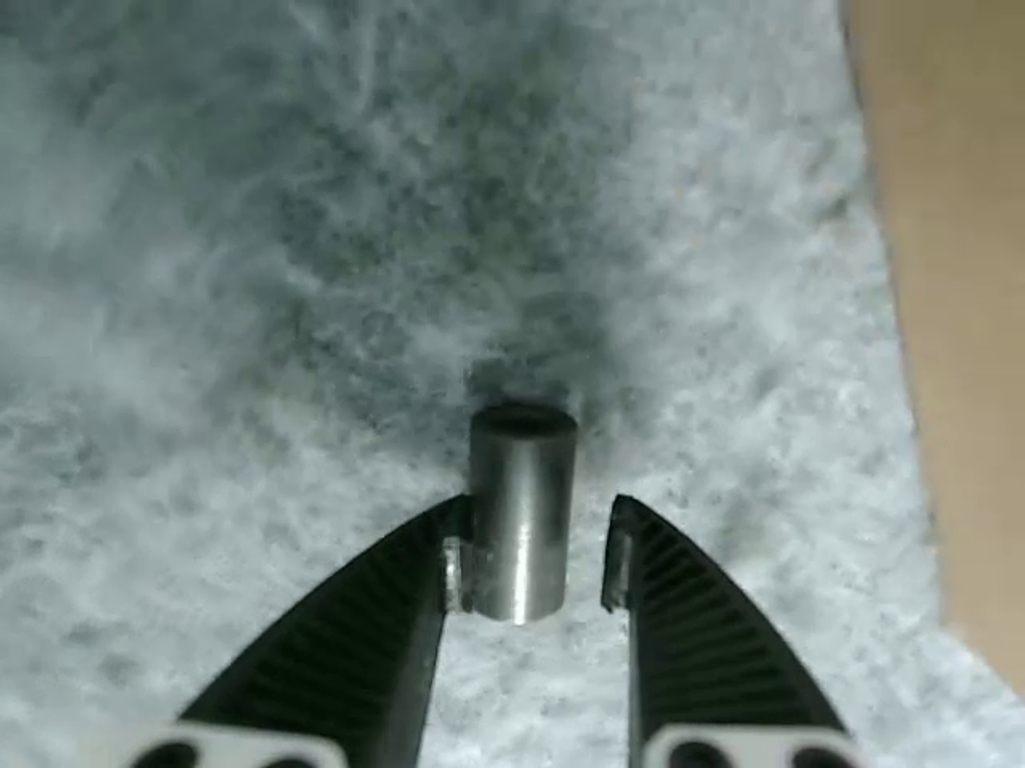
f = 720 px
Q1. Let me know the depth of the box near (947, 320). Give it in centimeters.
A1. Depth: 11.7cm.

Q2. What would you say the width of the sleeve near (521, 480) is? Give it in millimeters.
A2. My estimate is 16mm.

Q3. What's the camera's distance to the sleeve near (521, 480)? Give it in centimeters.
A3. 11.3cm or so.

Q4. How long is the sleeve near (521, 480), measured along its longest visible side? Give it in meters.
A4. Approximately 0.036m.

